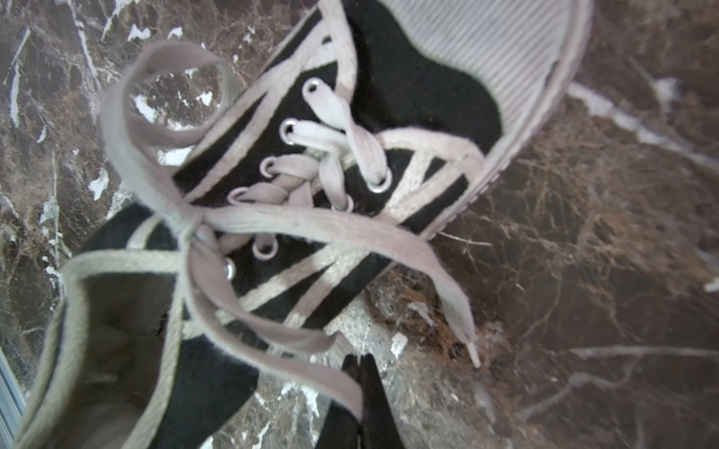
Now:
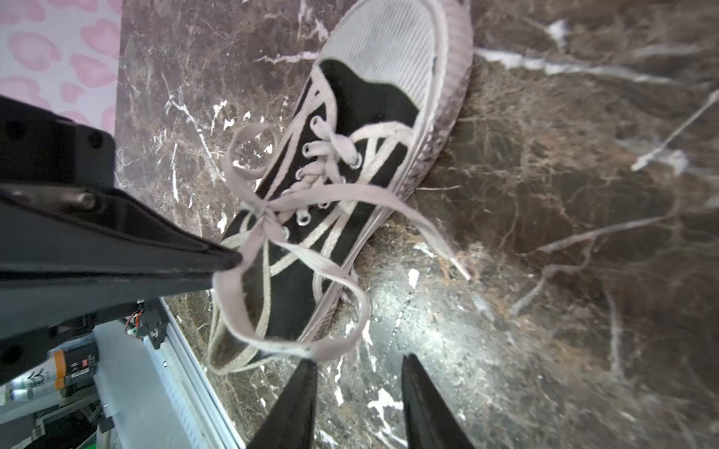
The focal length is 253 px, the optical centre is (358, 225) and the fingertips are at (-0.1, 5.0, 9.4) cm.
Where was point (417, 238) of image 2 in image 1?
[415, 295]
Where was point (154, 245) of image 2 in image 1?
out of view
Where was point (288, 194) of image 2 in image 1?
[244, 201]
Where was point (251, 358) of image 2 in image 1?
out of view
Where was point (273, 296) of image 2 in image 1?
[178, 378]
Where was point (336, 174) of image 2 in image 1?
[339, 189]
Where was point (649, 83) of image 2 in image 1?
out of view
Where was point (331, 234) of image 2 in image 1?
[312, 290]
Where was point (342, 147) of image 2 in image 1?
[364, 150]
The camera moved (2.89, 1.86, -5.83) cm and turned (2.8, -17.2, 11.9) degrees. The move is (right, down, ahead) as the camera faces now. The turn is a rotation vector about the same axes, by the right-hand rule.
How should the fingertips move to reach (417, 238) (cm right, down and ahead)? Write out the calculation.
In image 1: (415, 295)
Lens distortion: small
Corrected for the turn = (415, 295) rotated by (-2.8, 17.2, -11.9) degrees = (522, 295)
Parallax in x = 522 − 417 = 105 px
Pixels from centre = 522 − 358 = 164 px
Depth = (focal length × move right − pixels from centre × move ahead) / parallax = (253 × 2.89 − 164 × (-5.83)) / 105 = (731.17 − (-956.12)) / 105 = 1687.29 / 105 = 16.1 cm
Right of the camera = (x − centre x) × depth / focal length = (417 − 358) × 16.1 / 253 = 3.8 cm
Down from the camera = (y − centre y) × depth / focal length = (238 − 225) × 16.1 / 253 = 0.8 cm
From the fingertips = (right, down, depth) − fingertips = (3.8, 0.8, 16.1) − (-0.1, 5.0, 9.4) = (3.9, -4.2, 6.7) cm
Between the fingers? no
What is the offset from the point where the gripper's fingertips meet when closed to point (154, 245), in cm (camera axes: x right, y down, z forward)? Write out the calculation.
In image 1: out of view, so can't triangulate
Depth by eye ≈ 8.8 cm
Right of the camera = (x − centre x) × depth / focal length = (154 − 358) × 8.8 / 253 = -7.1 cm
Down from the camera = (y − centre y) × depth / focal length = (245 − 225) × 8.8 / 253 = 0.7 cm
From the fingertips = (right, down, depth) − fingertips = (-7.1, 0.7, 8.8) − (-0.1, 5.0, 9.4) = (-7.0, -4.3, -0.6) cm
Between the fingers? no
